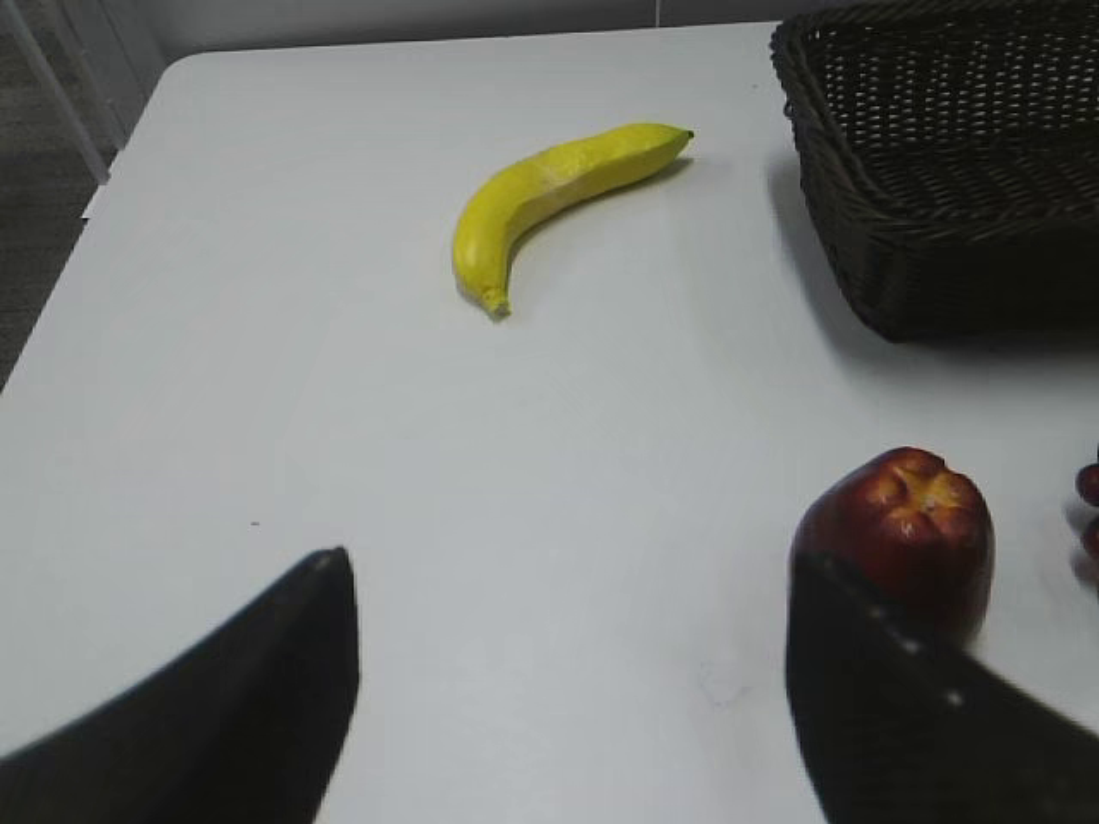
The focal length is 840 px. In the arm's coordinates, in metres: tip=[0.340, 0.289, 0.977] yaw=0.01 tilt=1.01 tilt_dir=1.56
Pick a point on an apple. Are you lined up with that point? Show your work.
Apple: pixel (902, 534)
Where the gripper would land if lowered vertically: below the picture
Gap right in the picture ~ 0.124 m
Gap up in the picture ~ 0.094 m
Picture right, in the arm's axes = (cos(yaw), sin(yaw)) = (cos(0.01), sin(0.01)) = (1.000, 0.010)
Picture up, in the arm's axes = (-sin(yaw), cos(yaw)) = (-0.010, 1.000)
Move = gap right * picture right + gap up * picture up = 0.124 * (1.000, 0.010) + 0.094 * (-0.010, 1.000) = (0.123, 0.095) m
New position = tip + move = (0.340, 0.289) + (0.123, 0.095) = (0.463, 0.384) m
Distance to move = sqrt(0.123**2 + 0.095**2) = 0.155 m
Lined up (within 0.02 m)? 0.155 >= 0.02, so no
